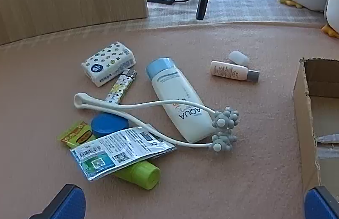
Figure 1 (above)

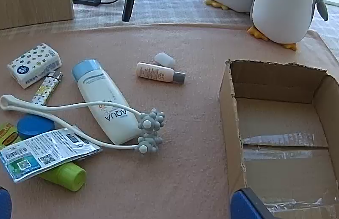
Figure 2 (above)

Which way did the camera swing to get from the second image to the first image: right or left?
left

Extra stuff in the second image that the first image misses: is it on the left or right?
right

